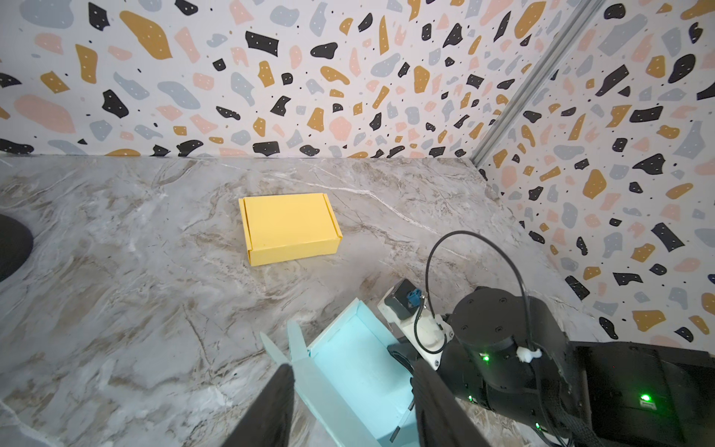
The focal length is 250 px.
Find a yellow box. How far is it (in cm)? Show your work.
Position in the image: (291, 228)
Endpoints: (244, 232), (335, 218)
Span in the image = sqrt((335 - 244)^2 + (232 - 218)^2) = 92 px
Actual span ≈ 15.1 cm
Distance from the camera = focal length * actual span / span in the image = 250 * 15.1 / 92 = 41.0 cm
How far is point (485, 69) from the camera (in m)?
0.61
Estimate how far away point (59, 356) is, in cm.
28.4
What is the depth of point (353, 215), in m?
0.53
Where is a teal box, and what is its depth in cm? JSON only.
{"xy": [353, 387], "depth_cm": 34.5}
